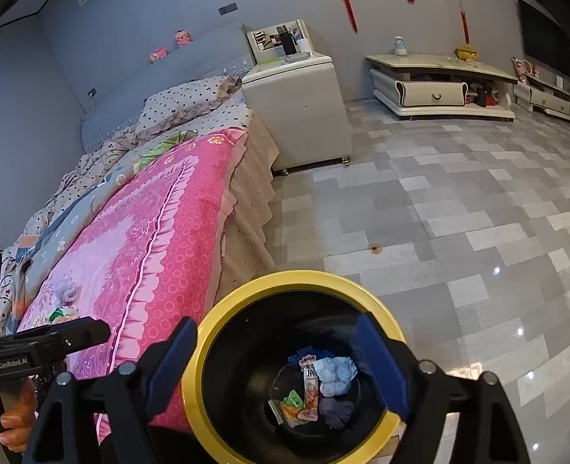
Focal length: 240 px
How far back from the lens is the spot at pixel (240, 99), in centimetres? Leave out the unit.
122.4
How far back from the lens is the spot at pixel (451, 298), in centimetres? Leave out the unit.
64.2
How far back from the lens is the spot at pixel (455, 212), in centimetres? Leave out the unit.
87.1
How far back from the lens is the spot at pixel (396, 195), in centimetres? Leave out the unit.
103.4
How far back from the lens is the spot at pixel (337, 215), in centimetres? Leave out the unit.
104.6
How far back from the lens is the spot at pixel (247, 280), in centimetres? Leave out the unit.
57.0
